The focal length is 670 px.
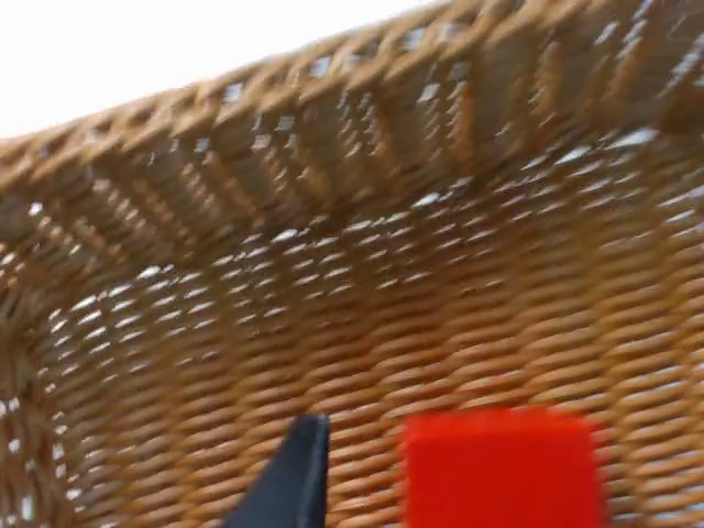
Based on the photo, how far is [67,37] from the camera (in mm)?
368

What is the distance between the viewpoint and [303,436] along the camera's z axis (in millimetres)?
105

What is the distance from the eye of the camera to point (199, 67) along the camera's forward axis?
354 mm

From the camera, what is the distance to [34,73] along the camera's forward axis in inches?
14.25

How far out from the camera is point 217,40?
1.199 ft

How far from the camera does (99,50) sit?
1.197 feet

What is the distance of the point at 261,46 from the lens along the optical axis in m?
0.363

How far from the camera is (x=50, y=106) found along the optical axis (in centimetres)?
35.6

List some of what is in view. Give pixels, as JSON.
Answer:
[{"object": "cube", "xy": [501, 468]}]

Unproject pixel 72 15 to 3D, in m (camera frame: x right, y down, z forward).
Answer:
(-0.153, -0.147, 0.371)

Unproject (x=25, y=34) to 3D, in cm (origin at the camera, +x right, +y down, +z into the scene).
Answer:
(-17.7, -13.6, 36.9)
